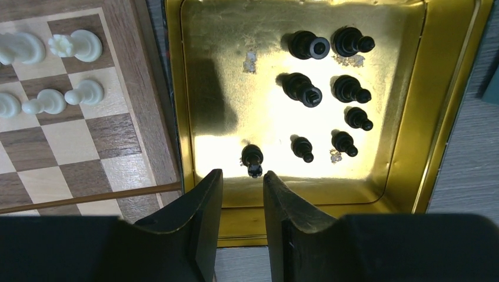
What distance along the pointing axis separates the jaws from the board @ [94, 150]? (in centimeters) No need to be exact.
3cm

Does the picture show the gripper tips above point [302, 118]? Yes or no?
No

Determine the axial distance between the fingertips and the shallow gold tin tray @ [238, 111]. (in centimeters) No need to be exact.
6cm

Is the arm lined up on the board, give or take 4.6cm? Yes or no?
No

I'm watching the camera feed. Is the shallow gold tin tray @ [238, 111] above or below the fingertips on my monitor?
Above

